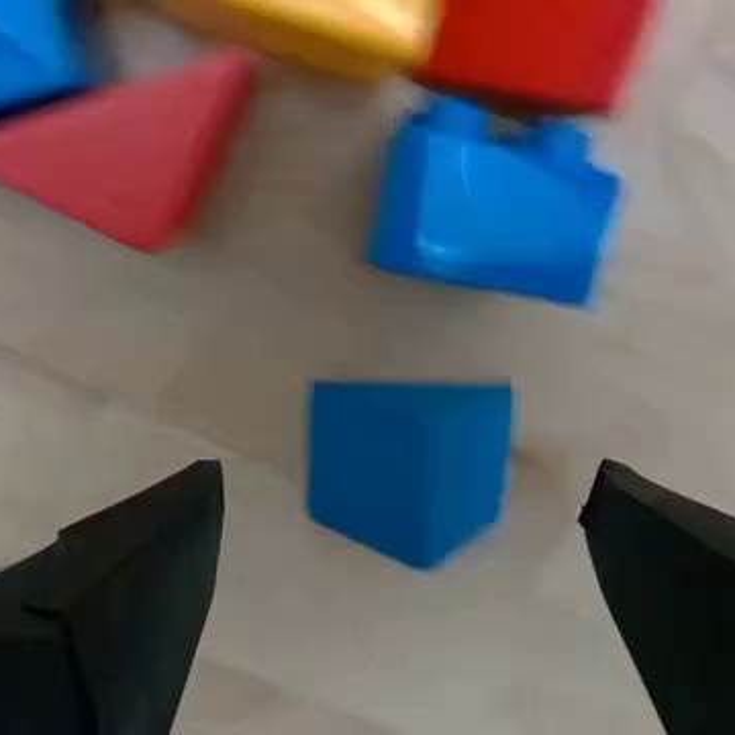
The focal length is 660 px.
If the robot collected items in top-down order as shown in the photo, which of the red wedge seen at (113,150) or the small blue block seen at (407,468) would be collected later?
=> The small blue block
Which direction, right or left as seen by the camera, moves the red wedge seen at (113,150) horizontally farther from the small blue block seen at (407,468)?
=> Left
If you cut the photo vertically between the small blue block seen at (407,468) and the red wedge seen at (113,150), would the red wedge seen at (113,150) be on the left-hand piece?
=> Yes
